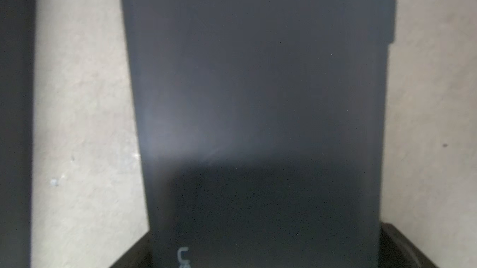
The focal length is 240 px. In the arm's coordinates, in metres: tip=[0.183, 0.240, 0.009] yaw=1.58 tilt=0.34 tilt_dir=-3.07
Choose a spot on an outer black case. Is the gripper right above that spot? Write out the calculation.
Outer black case: at (5, 2)
Where the gripper would land: (274, 234)
Offset right in the image ≈ -0.085 m
Offset up in the image ≈ 0.083 m
Image right, in the arm's axes = (cos(yaw), sin(yaw)) = (cos(1.58), sin(1.58)) = (-0.009, 1.000)
Image up, in the arm's axes = (-sin(yaw), cos(yaw)) = (-1.000, -0.009)
Move = offset right * image right + offset up * image up = -0.085 * (-0.009, 1.000) + 0.083 * (-1.000, -0.009) = (-0.082, -0.086) m
Target = tip + move = (0.183, 0.240) + (-0.082, -0.086) = (0.101, 0.154) m
Length of the move = sqrt((-0.082)^2 + (-0.086)^2) = 0.119 m
Lined up (within 0.02 m)? 0.119 >= 0.02, so no
